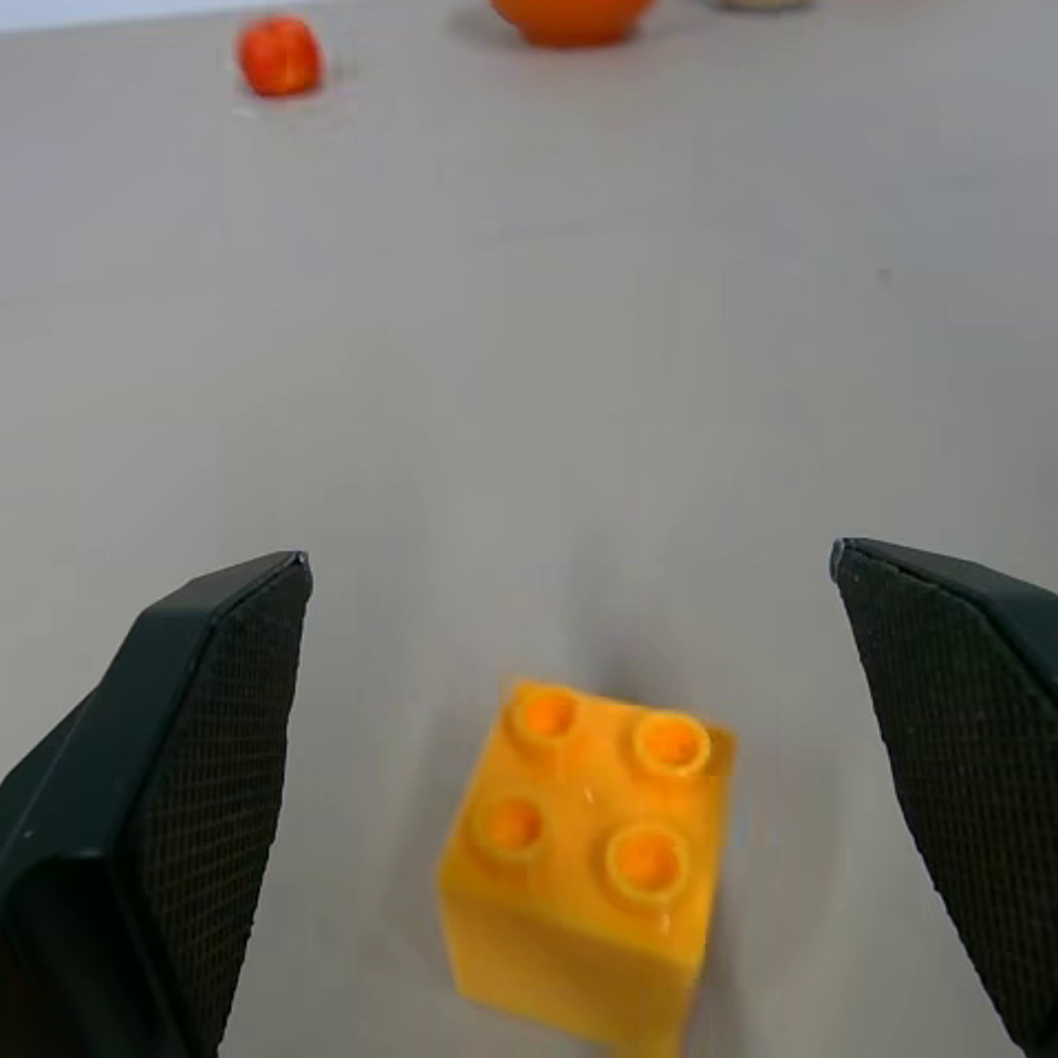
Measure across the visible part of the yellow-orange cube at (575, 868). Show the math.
Physical span ≈ 3.6 cm
Edge pixels: (447, 840), (712, 899)
Span in pixels = √((712 − 447)² + (899 − 840)²) = 271 px
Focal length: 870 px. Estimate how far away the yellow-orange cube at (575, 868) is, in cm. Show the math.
Depth = focal length × physical span / span in pixels = 870 × 3.6 / 271 = 11.6 cm
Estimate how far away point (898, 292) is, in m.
0.282
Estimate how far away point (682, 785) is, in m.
0.122
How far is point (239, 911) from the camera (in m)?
0.075
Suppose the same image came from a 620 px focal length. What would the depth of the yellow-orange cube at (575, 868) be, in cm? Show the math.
Depth = focal length × physical span / span in pixels = 620 × 3.6 / 271 = 8.2 cm
